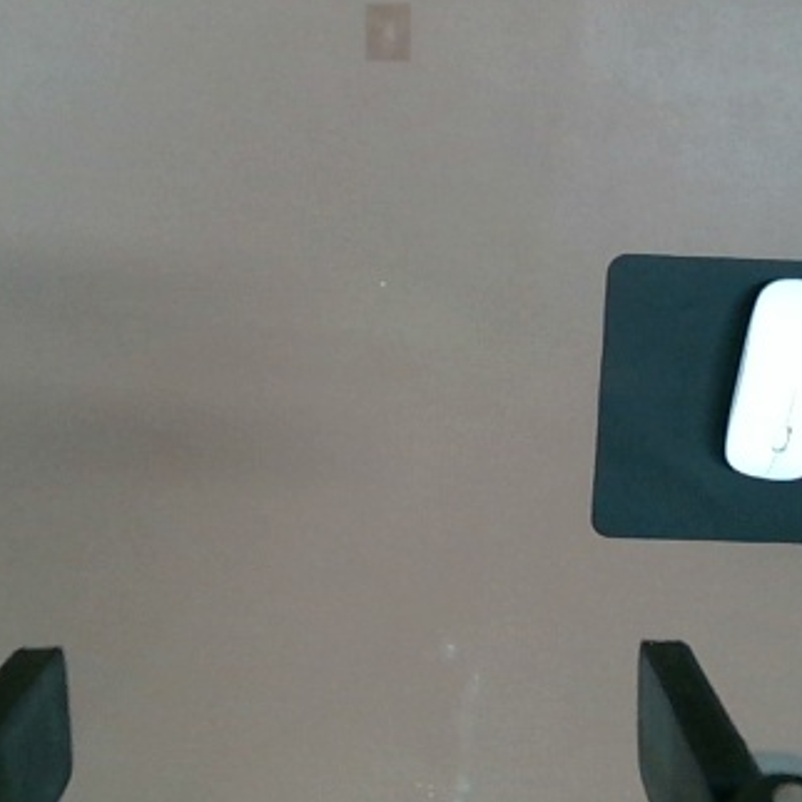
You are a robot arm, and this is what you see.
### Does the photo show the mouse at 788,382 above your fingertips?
Yes

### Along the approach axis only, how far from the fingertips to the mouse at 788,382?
14.3 inches

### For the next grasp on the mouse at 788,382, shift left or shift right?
Right

